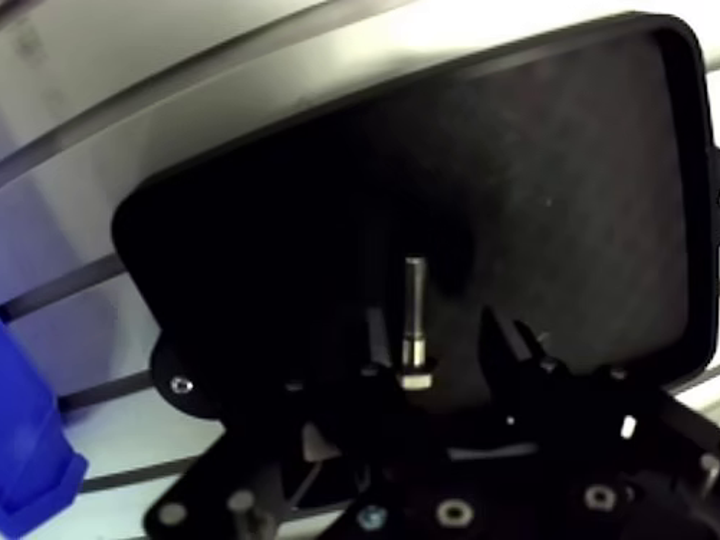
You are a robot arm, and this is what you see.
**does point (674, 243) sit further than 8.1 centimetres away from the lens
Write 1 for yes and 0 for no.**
1

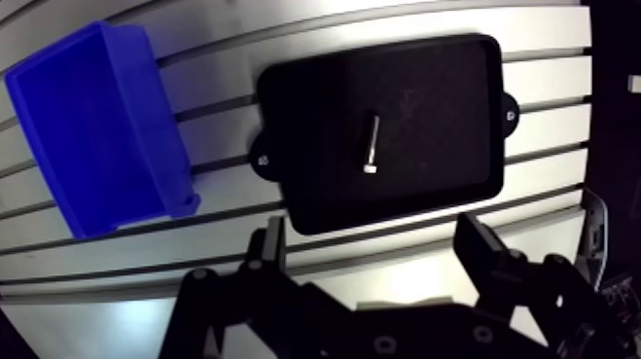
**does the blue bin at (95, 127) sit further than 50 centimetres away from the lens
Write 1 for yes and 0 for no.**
0

